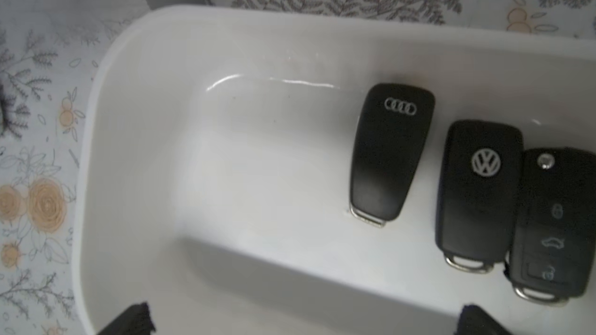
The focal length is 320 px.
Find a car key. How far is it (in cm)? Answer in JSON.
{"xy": [482, 154], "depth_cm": 14.8}
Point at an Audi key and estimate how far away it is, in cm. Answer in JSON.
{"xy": [397, 111], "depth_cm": 15.7}
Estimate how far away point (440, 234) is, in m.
0.155
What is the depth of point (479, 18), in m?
0.166
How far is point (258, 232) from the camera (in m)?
0.195
